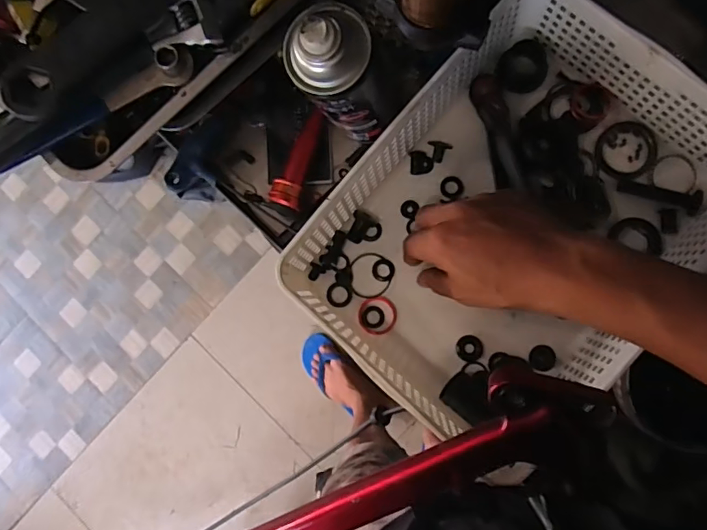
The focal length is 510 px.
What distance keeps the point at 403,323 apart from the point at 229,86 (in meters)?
0.268

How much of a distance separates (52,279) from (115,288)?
0.666 ft

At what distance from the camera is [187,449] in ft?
4.610

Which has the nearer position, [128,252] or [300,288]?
[300,288]

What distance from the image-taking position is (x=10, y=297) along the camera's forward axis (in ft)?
4.866

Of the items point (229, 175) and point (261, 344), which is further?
point (261, 344)

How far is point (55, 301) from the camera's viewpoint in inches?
57.86

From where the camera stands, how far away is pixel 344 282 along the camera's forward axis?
0.462m

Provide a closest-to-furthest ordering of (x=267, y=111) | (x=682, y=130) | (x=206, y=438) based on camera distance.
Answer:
(x=682, y=130)
(x=267, y=111)
(x=206, y=438)

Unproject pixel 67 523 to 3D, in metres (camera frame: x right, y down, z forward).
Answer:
(-0.810, 0.733, 1.438)

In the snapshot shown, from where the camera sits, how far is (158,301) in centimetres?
143.4

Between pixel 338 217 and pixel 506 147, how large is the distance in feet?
0.526

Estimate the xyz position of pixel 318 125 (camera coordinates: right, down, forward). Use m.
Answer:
(-0.033, -0.133, 0.481)

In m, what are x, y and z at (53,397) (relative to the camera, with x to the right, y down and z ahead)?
(-0.861, 0.381, 1.455)

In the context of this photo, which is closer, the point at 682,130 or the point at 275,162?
the point at 682,130

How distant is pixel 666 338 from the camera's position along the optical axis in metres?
0.296

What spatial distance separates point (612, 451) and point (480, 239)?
24.7 centimetres

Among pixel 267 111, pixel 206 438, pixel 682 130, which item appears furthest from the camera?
pixel 206 438

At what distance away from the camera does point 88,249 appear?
4.763ft

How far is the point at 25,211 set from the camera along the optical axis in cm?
147.3

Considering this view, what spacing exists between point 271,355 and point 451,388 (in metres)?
1.035

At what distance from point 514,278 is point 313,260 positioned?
18.8 centimetres

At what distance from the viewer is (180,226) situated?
57.23 inches
